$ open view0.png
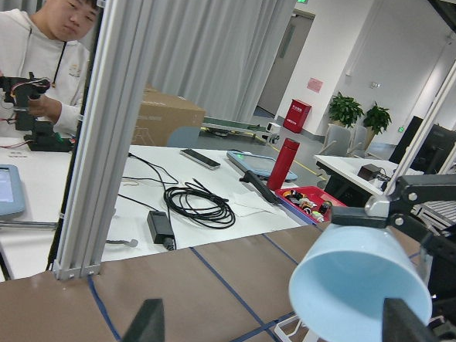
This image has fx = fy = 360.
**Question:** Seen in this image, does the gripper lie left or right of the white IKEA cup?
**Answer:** Left

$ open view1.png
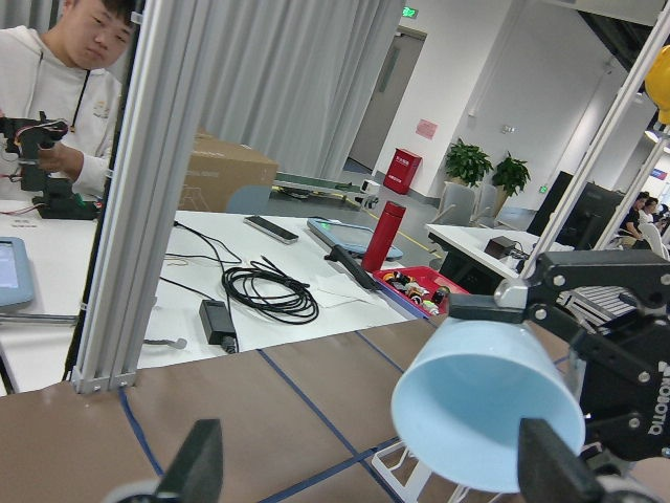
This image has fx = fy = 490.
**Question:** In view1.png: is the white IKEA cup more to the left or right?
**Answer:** Right

